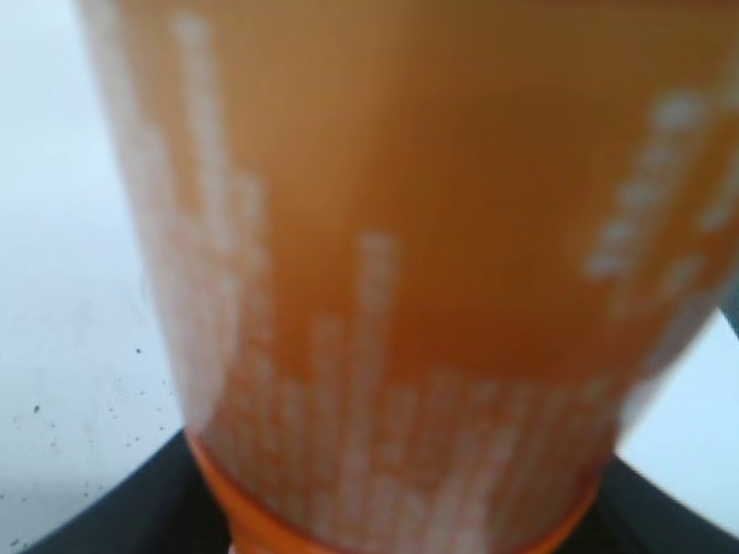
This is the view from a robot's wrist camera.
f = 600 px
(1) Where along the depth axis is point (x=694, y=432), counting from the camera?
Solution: ~22.0 cm.
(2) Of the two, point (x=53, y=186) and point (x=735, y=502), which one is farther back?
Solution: Point (x=53, y=186).
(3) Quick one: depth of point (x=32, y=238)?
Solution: ~21.5 cm.
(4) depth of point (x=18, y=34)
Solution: ~31.5 cm.
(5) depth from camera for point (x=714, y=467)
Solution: ~21.1 cm.
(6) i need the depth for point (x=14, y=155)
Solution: ~24.6 cm.
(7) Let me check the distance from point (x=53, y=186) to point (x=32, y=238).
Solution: ~3.0 cm.
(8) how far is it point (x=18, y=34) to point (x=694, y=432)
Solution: ~36.6 cm.
